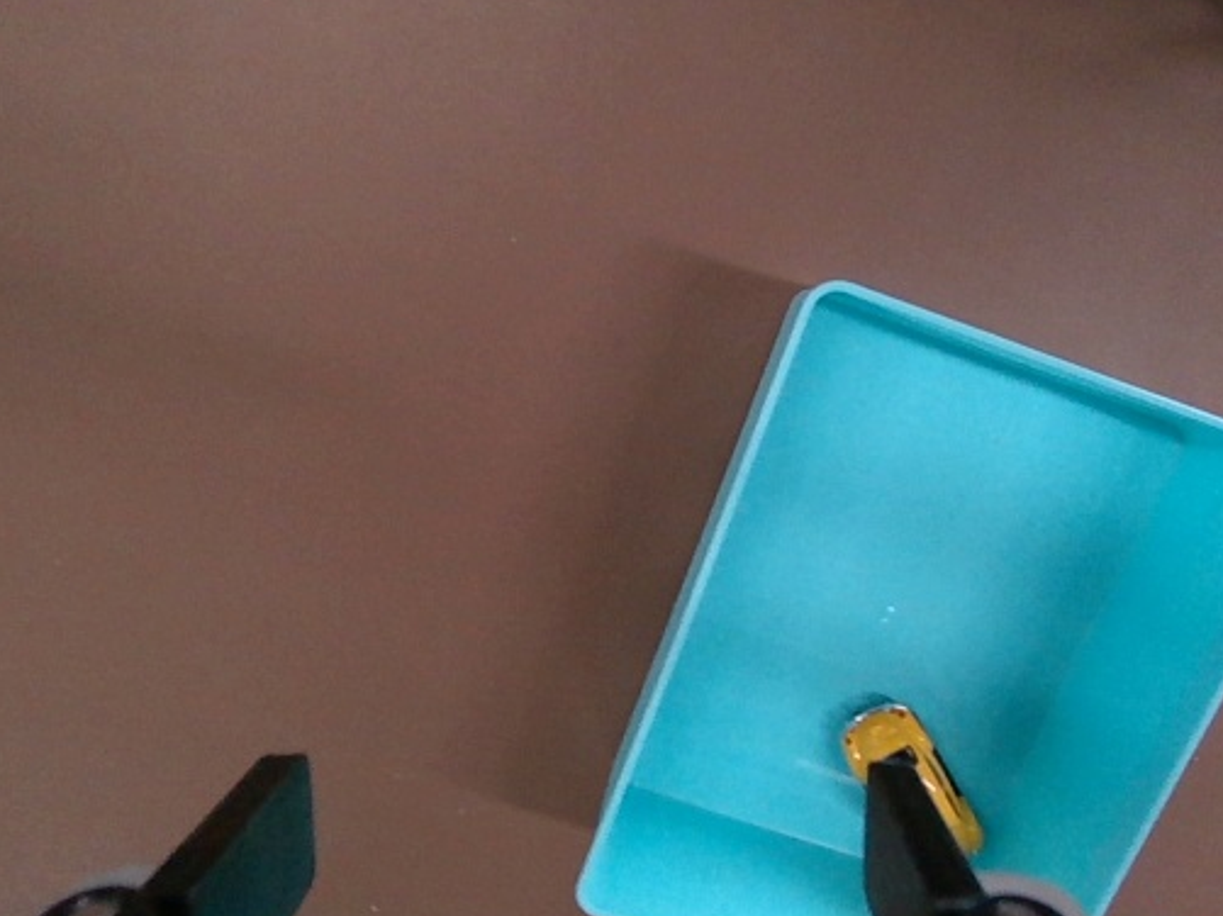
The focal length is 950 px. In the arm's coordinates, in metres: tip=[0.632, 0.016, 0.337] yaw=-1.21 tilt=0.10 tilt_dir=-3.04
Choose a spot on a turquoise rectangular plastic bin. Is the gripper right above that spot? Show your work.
Turquoise rectangular plastic bin: at (975, 532)
Going straight down, the gripper lands at: (647, 418)
Error right in the image ~ 0.174 m
Error up in the image ~ -0.065 m
Image right, in the arm's axes = (cos(yaw), sin(yaw)) = (cos(-1.21), sin(-1.21)) = (0.353, -0.936)
Image up, in the arm's axes = (-sin(yaw), cos(yaw)) = (0.936, 0.353)
Move = error right * image right + error up * image up = 0.174 * (0.353, -0.936) + (-0.065) * (0.936, 0.353) = (0.001, -0.186) m
Goal = tip + move = (0.632, 0.016) + (0.001, -0.186) = (0.633, -0.170) m
Length of the move = sqrt(0.001**2 + (-0.186)**2) = 0.186 m
Lined up (within 0.02 m)? 0.186 >= 0.02, so no
